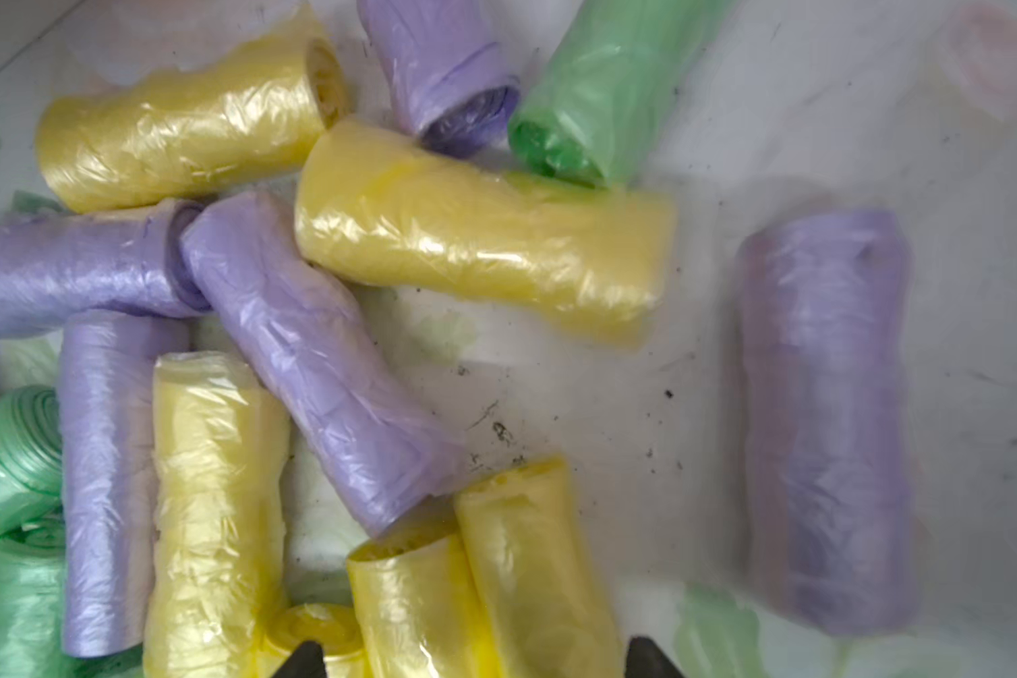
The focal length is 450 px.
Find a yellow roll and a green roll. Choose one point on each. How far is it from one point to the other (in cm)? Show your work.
Yellow roll: at (195, 133), depth ≈ 13.7 cm
Green roll: at (587, 121), depth ≈ 11.6 cm
Difference in the image plane ≈ 11.3 cm
Depth difference = 13.7 − 11.6 = 2.1 cm
Total distance = √(difference in the image plane² + depth difference²) = √(11.3² + 2.1²) = 11.5 cm
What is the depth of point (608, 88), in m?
0.117
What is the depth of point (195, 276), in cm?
13.8
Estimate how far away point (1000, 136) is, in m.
0.132
